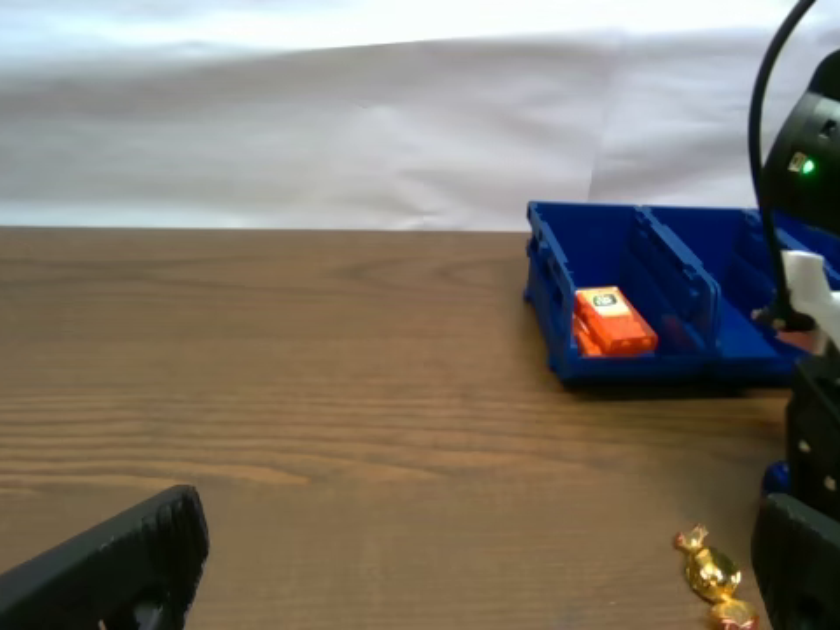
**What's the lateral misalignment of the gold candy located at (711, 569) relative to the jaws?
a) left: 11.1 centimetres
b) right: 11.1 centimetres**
b

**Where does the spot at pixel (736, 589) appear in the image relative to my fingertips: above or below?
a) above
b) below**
b

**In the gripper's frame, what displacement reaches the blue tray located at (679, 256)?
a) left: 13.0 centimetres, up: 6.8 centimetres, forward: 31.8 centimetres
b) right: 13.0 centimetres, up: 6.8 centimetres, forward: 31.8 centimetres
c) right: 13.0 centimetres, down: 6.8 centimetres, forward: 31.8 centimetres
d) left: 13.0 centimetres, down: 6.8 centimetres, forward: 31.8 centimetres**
c

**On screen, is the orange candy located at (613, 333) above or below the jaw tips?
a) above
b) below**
a

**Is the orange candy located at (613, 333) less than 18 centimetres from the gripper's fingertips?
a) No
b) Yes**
a

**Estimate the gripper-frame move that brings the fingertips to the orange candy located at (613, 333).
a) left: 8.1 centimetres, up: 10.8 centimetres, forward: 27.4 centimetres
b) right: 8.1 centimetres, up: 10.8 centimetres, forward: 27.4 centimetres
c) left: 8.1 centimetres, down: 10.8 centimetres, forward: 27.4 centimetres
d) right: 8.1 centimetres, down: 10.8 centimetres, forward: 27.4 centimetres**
d

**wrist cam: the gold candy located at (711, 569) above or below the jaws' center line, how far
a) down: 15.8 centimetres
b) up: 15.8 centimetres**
a

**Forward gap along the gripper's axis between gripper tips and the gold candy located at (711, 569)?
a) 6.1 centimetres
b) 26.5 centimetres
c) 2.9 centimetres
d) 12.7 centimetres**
d

